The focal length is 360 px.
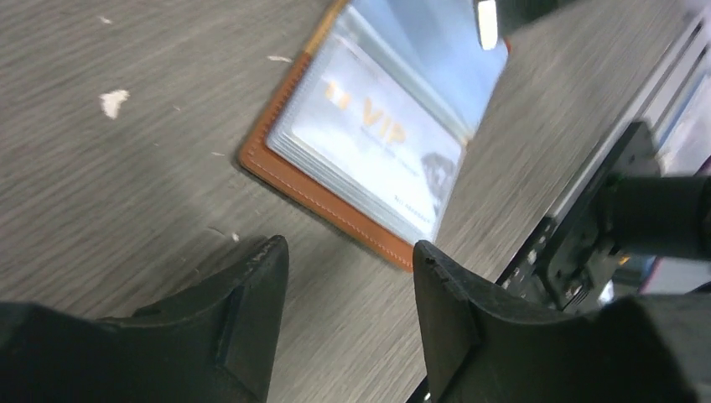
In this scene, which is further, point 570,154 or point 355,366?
point 570,154

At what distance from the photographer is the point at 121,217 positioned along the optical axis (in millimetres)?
125

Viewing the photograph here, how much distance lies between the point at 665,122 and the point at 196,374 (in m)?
0.469

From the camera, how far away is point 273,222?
0.153 m

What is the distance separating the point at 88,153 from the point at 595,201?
1.033 feet

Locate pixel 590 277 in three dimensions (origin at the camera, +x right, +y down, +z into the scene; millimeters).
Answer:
(177, 55, 270)

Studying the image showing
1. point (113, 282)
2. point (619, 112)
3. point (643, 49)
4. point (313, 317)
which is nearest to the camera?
point (113, 282)

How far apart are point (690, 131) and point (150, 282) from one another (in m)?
0.524

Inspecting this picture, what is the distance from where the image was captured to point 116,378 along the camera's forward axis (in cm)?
4.8

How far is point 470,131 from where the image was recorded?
19.8cm

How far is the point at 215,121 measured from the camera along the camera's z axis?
14.1 centimetres

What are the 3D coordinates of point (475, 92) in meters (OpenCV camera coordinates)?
(0.067, -0.062, 0.200)

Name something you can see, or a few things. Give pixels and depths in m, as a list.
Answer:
- card holder (369, 143): 0.162 m

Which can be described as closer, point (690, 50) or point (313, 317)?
point (313, 317)

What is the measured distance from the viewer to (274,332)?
0.401 ft

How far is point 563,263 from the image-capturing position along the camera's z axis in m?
0.253

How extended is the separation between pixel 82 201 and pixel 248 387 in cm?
8.3

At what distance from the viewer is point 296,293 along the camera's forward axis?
0.522 ft
